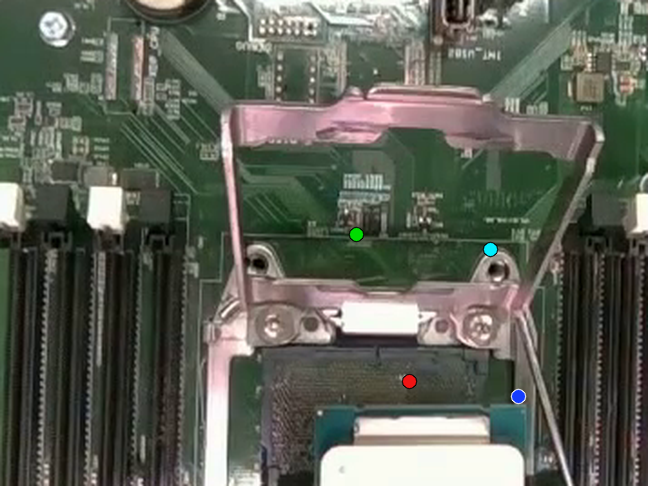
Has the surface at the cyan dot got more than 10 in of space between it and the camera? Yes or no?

no

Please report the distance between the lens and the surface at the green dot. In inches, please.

Maybe 6.6 in.

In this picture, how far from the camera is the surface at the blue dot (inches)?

I'd say 6.6 in.

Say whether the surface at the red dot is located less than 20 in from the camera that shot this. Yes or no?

yes

